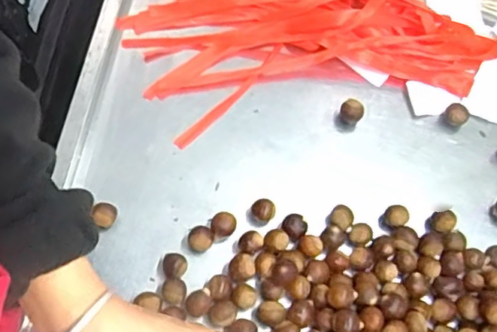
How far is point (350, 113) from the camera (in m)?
0.565
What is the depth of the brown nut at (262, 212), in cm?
51.9
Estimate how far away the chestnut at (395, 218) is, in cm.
52.9
